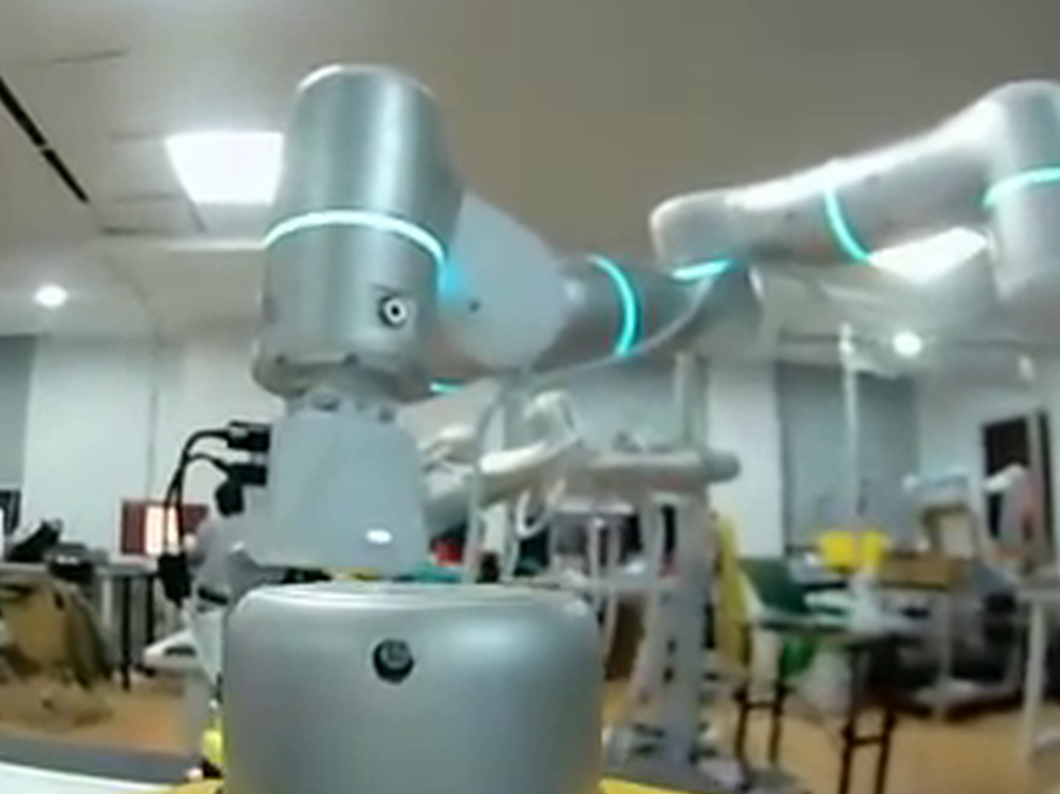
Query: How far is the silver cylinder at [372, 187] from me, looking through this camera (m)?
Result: Seen from the camera, the silver cylinder at [372, 187] lies at a depth of 0.36 metres.
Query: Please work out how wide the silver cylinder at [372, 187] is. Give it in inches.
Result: Width-wise, the silver cylinder at [372, 187] comes in at 4 inches.
